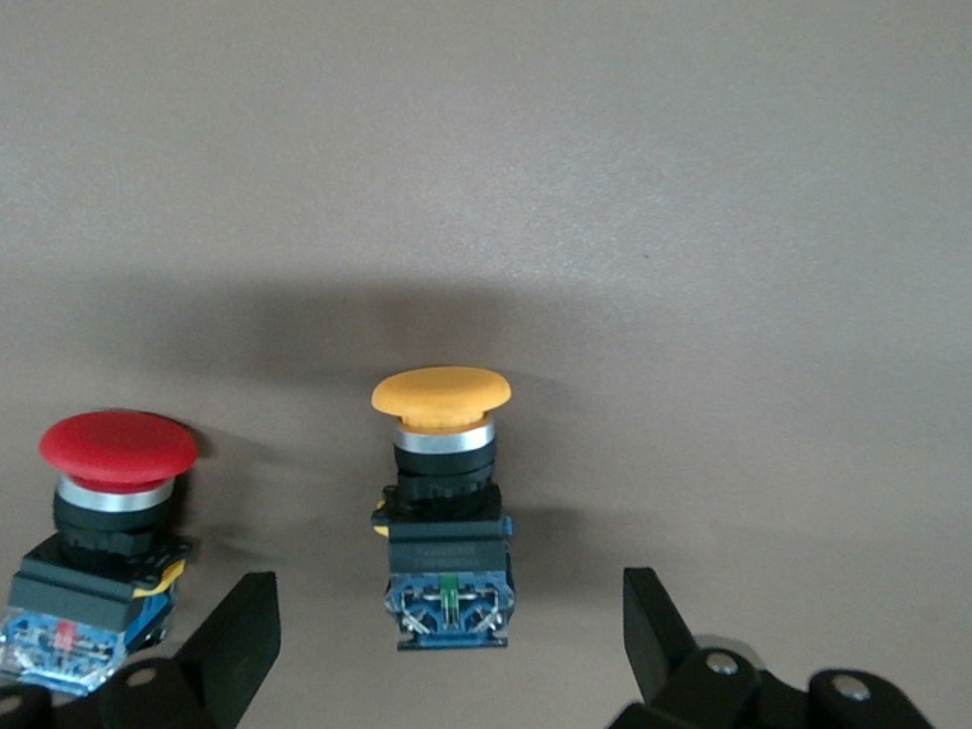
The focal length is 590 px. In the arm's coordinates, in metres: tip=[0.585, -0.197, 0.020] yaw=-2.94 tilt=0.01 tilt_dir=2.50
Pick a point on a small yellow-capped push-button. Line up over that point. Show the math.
Small yellow-capped push-button: at (442, 509)
Where the gripper would land: (451, 574)
Offset right in the image ≈ -0.002 m
Offset up in the image ≈ 0.019 m
Image right, in the arm's axes = (cos(yaw), sin(yaw)) = (cos(-2.94), sin(-2.94)) = (-0.980, -0.200)
Image up, in the arm's axes = (-sin(yaw), cos(yaw)) = (0.200, -0.980)
Move = offset right * image right + offset up * image up = -0.002 * (-0.980, -0.200) + 0.019 * (0.200, -0.980) = (0.006, -0.018) m
Target = tip + move = (0.585, -0.197) + (0.006, -0.018) = (0.591, -0.215) m
Distance to move = sqrt(0.006^2 + (-0.018)^2) = 0.019 m
Already lined up (within 0.02 m)? 0.019 < 0.02, so yes
